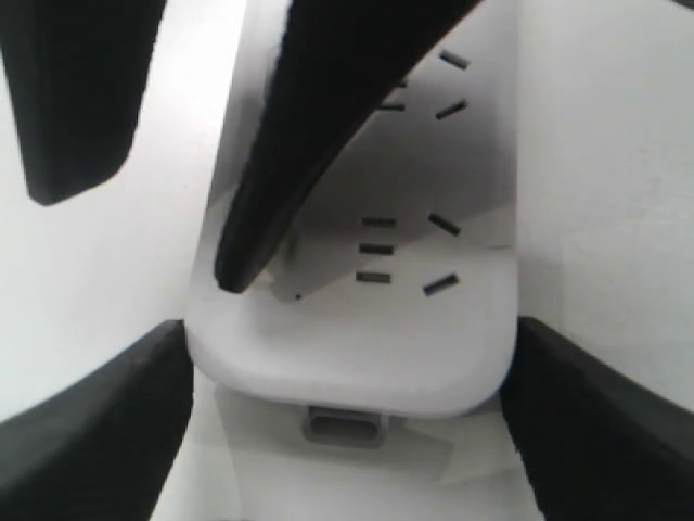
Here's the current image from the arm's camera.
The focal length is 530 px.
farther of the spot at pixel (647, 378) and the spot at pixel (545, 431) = the spot at pixel (647, 378)
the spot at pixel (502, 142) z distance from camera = 12.1 centimeters
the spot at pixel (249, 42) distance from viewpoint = 13.9 centimeters
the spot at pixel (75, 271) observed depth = 15.2 centimeters
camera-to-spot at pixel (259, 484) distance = 12.9 centimeters
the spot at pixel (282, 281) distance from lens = 11.4 centimeters
